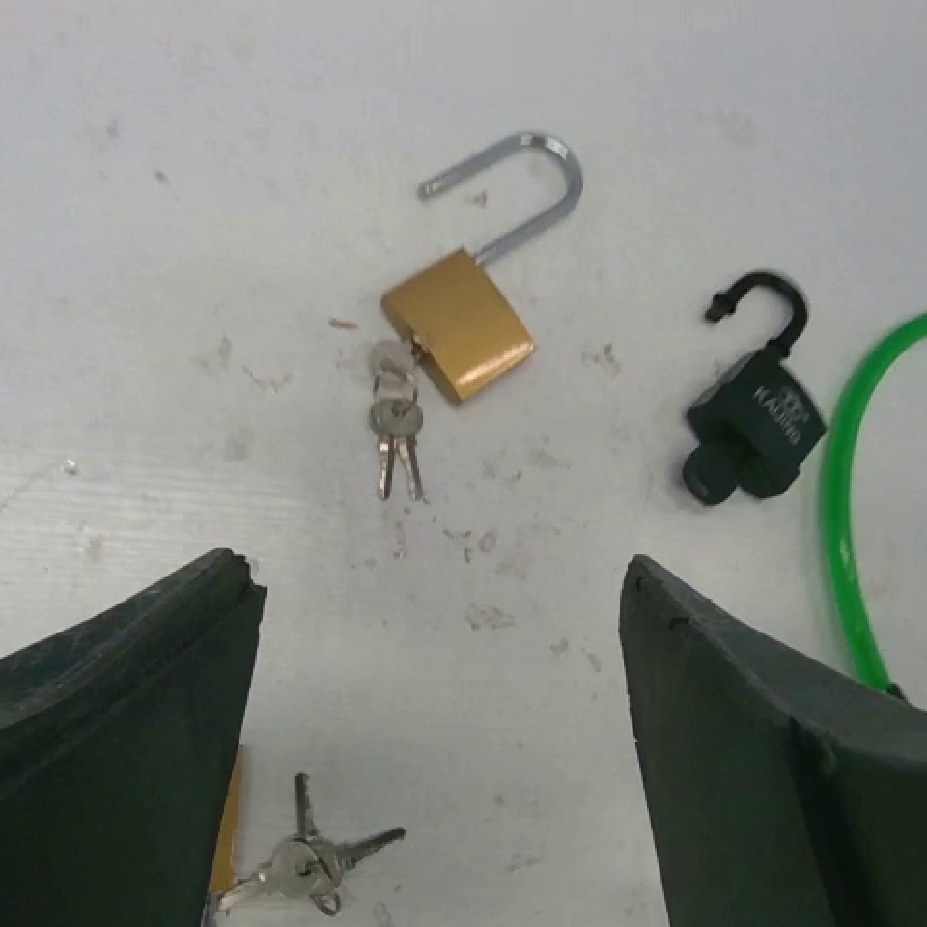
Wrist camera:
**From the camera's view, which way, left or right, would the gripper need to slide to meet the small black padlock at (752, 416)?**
Right

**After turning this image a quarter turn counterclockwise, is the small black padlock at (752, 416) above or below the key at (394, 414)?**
Above

